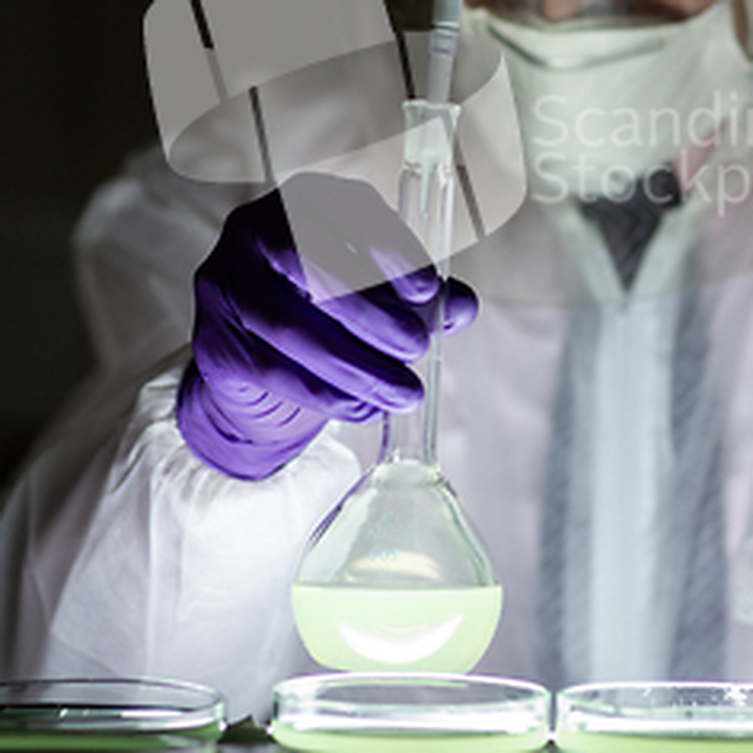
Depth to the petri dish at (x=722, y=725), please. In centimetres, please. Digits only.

57.3

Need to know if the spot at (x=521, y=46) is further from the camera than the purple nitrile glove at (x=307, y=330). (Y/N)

Y.

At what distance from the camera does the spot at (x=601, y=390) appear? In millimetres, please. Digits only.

928

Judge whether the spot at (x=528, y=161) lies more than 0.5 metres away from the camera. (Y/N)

Y.

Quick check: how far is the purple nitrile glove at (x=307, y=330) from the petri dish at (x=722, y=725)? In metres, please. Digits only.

0.202

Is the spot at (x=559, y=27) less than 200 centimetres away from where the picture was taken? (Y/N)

Y.

